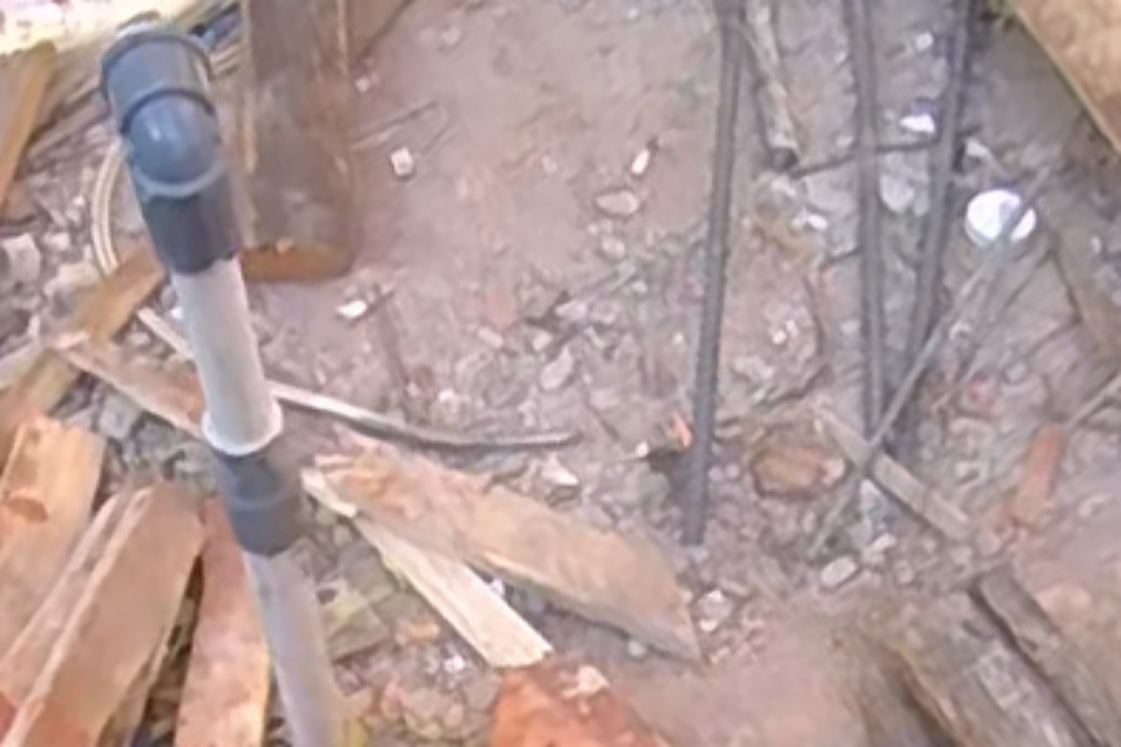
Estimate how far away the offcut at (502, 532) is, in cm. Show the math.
Opposite edges: (319, 451), (689, 614)
True size ≈ 22.2 cm
Apparent size = sqrt((689 - 319)^2 + (614 - 451)^2) = 404 px
Focal length ≈ 1730 px
Distance = focal length * true size / apparent size = 1730 * 22.2 / 404 = 95.1 cm
